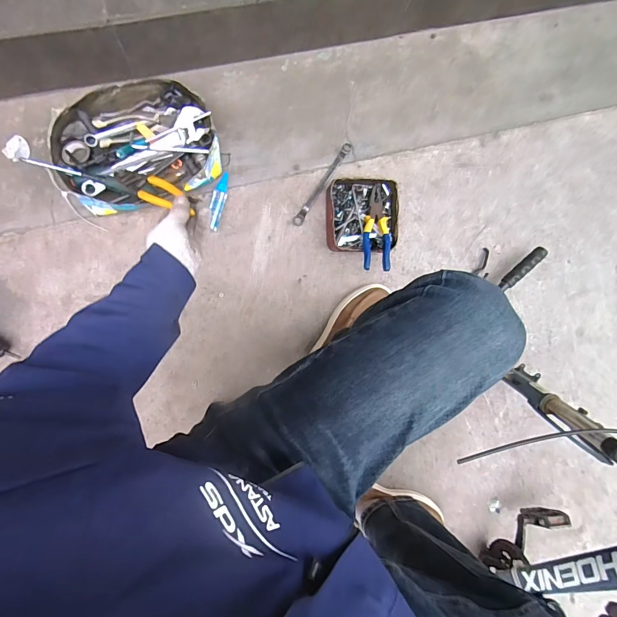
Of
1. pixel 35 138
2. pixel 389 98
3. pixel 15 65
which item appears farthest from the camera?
pixel 389 98

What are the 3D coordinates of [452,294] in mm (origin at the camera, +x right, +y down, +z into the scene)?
(145, -14, 363)

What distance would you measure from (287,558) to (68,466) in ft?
0.46

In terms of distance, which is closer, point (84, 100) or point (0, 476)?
point (0, 476)

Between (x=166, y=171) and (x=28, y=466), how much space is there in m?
0.70

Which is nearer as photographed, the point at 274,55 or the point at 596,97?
the point at 274,55

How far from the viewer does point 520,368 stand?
0.86 meters

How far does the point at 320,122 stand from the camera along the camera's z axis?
2.696ft

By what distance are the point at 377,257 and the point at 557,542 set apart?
33.32 inches

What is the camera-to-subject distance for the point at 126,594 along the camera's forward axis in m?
0.16

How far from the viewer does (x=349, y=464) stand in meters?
0.39

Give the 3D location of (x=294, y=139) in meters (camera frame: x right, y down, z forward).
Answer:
(-0.030, -0.380, 0.814)

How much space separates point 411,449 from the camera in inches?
34.73

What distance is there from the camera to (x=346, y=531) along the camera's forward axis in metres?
0.26

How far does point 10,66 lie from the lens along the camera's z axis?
25.59 inches

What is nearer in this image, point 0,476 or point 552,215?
point 0,476

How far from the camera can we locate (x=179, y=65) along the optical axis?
76.0 cm

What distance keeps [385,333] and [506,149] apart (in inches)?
30.64

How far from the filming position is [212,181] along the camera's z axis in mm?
771

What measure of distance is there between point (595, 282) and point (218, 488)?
3.576 feet

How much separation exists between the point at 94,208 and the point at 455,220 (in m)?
0.80

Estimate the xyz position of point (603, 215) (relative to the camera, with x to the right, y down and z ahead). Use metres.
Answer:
(0.763, -0.240, 0.933)

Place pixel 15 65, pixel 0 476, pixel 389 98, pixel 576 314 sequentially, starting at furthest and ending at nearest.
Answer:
1. pixel 576 314
2. pixel 389 98
3. pixel 15 65
4. pixel 0 476
